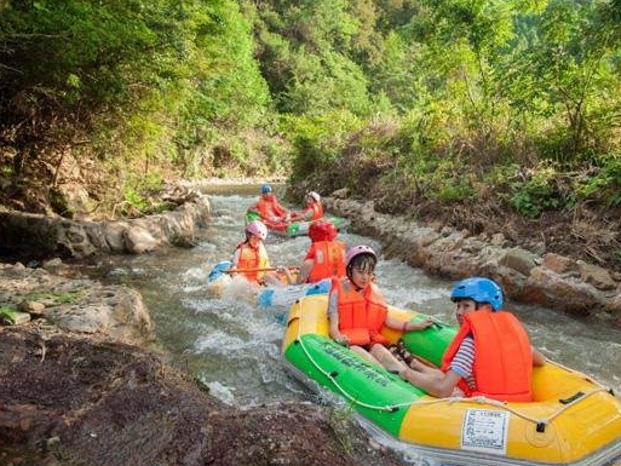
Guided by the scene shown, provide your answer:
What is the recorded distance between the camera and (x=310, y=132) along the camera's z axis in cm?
1690

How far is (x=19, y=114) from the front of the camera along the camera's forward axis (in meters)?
9.01

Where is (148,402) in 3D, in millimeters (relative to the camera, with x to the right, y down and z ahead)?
(-872, 913, 3102)

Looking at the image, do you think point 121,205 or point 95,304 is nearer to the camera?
point 95,304

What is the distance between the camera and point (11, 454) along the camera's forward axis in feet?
8.63

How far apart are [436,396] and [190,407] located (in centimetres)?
158

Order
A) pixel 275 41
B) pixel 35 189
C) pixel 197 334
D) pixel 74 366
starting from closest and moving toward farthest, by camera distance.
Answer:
pixel 74 366 → pixel 197 334 → pixel 35 189 → pixel 275 41

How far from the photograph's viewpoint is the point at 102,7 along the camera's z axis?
708 centimetres

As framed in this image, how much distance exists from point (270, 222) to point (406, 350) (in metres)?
7.50

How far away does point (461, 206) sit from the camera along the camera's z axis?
9.06 m

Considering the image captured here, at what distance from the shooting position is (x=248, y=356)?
17.6 feet

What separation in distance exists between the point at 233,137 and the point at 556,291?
21482 mm

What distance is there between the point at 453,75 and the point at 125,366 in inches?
380

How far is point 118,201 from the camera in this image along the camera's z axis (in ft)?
35.9

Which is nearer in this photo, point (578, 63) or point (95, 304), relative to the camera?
point (95, 304)

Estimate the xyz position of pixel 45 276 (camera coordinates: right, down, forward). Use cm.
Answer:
(-273, 45, 599)

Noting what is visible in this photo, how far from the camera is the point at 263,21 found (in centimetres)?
3311

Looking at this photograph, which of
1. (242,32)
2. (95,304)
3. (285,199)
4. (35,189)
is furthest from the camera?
(242,32)

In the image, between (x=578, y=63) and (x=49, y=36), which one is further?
(x=578, y=63)

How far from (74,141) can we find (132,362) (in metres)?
7.06

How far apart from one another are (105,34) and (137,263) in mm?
3543

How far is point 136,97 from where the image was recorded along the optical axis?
9463 millimetres

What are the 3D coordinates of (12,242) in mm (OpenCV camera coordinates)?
(-4519, 148, 8833)
